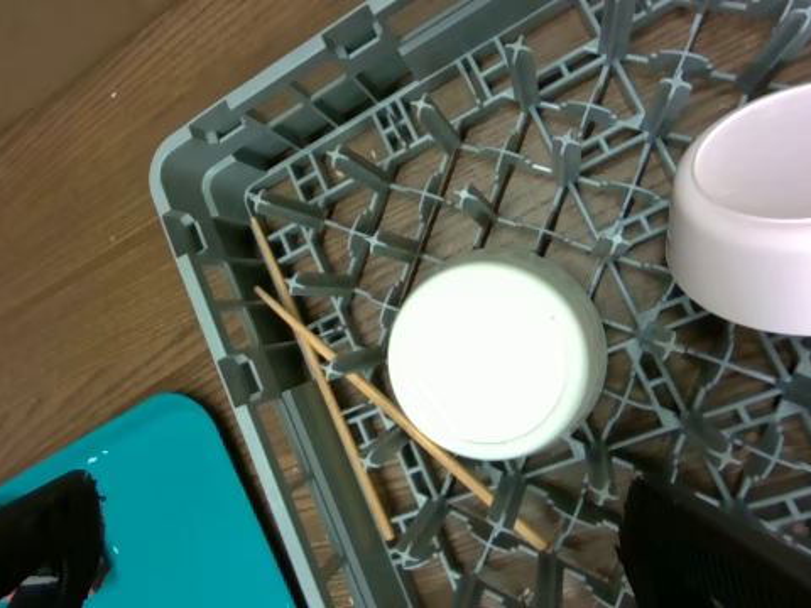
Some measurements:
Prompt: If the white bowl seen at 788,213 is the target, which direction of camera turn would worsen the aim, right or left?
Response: left

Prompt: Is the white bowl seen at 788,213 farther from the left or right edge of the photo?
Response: left

